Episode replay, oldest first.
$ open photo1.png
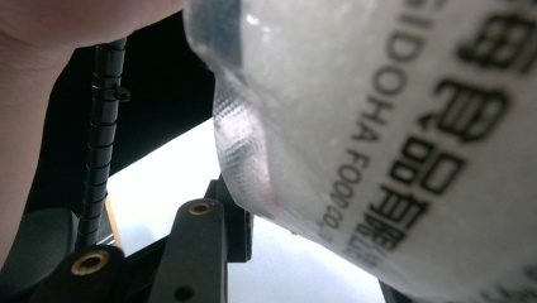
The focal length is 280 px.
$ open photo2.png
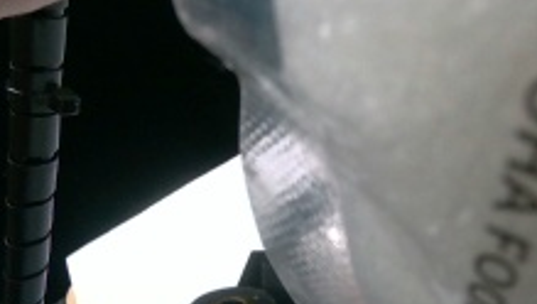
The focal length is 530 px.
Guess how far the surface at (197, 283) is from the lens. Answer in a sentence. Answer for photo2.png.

Seen from the camera, the surface at (197, 283) lies at a depth of 33.8 centimeters.

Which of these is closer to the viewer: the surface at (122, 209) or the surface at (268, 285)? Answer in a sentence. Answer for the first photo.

Comparing how far the surface at (122, 209) and the surface at (268, 285) are from the camera, the nearer is the surface at (268, 285).

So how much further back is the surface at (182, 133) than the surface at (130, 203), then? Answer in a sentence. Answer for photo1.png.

The range offset of the surface at (182, 133) beyond the surface at (130, 203) is 7.5 centimeters.

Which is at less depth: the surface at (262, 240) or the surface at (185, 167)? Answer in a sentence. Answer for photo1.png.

Of the surface at (185, 167) and the surface at (262, 240), the one nearer the lens is the surface at (262, 240).

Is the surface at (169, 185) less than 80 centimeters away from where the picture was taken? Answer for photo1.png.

Yes.

